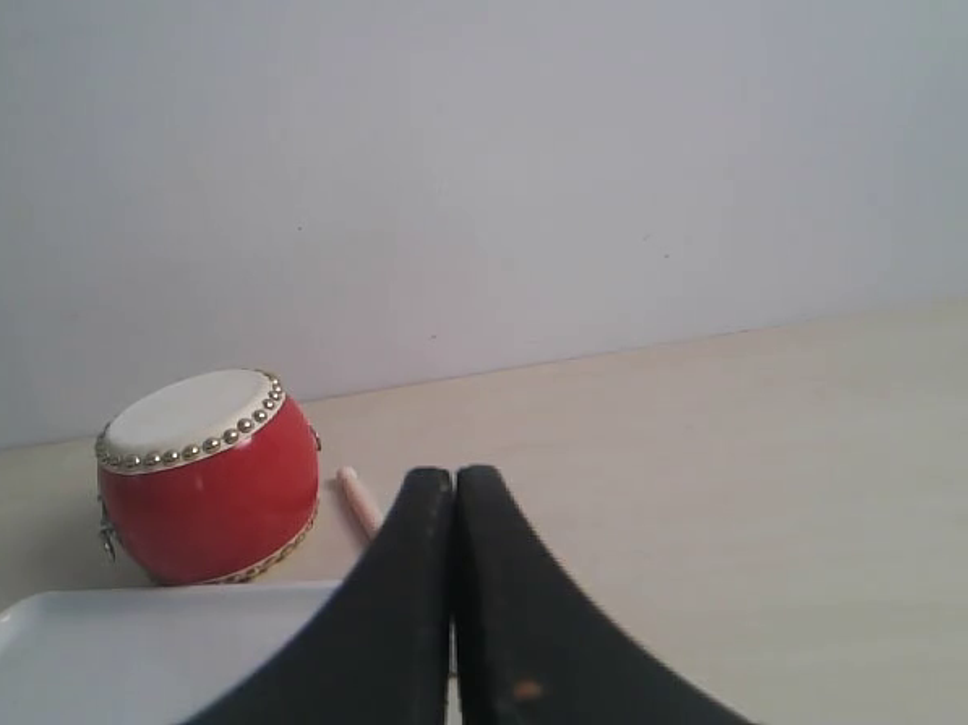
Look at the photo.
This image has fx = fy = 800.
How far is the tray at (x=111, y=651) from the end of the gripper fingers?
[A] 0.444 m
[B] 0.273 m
[A]
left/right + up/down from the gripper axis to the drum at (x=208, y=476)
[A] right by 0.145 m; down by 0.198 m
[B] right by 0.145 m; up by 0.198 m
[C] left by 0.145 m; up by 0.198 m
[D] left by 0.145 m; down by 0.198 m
[D]
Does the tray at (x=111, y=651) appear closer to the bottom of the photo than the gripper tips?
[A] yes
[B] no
[A]
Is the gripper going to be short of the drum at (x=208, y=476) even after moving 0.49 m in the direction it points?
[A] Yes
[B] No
[B]
